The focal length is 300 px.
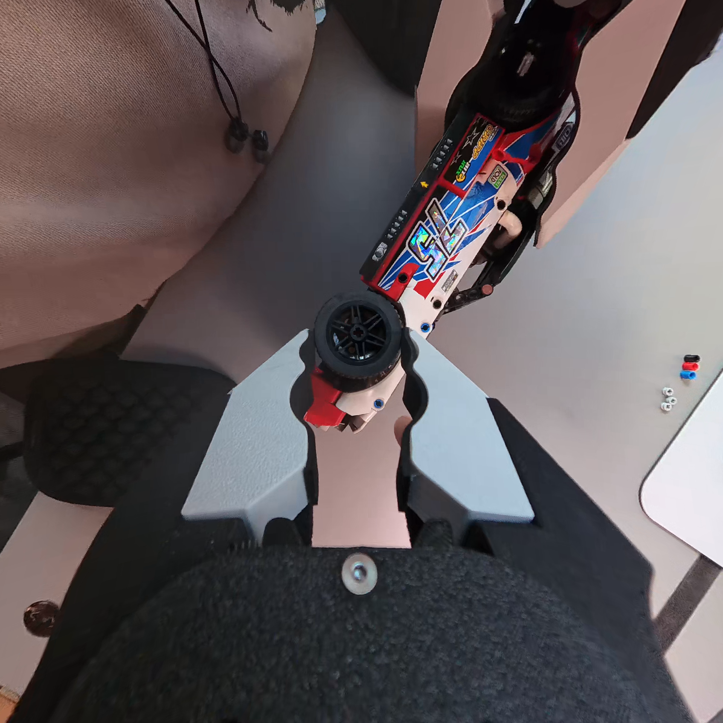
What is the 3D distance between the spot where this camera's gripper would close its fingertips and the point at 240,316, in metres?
0.166

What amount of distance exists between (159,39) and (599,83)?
20.3 centimetres

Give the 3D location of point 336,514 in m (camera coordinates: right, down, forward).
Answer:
(-0.024, 0.145, 0.288)

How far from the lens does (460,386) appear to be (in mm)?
98

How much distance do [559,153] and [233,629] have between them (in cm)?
22.0

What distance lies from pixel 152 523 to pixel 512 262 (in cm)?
19.6

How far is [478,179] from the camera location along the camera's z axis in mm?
155

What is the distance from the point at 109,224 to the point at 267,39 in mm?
167

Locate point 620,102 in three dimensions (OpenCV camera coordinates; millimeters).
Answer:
(100, -100, 117)

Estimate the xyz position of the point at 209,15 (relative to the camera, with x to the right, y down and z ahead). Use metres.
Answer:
(-0.084, -0.191, 0.167)

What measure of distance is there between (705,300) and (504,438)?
367 millimetres

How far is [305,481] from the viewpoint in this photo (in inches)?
2.77

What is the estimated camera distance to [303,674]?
0.130 ft

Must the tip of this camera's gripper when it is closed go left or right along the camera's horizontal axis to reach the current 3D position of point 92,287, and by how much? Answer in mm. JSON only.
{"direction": "left", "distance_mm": 180}

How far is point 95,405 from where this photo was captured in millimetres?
255

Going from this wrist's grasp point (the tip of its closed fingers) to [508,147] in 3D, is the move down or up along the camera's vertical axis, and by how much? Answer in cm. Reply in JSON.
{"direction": "up", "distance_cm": 9.3}

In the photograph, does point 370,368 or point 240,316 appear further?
point 240,316

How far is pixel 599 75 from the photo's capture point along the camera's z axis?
0.115 metres

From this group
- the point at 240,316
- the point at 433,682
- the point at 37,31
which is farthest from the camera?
the point at 240,316

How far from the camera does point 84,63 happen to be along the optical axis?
135mm

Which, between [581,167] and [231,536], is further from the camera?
[581,167]

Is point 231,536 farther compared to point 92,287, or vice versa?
point 92,287

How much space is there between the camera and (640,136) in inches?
10.93

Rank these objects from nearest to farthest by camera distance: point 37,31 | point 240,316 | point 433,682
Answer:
point 433,682 < point 37,31 < point 240,316

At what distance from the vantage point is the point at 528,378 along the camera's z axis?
288 millimetres

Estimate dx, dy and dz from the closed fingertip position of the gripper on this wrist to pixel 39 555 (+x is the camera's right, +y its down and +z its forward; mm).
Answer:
(-295, 193, 125)

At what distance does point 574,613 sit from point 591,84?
0.173 meters
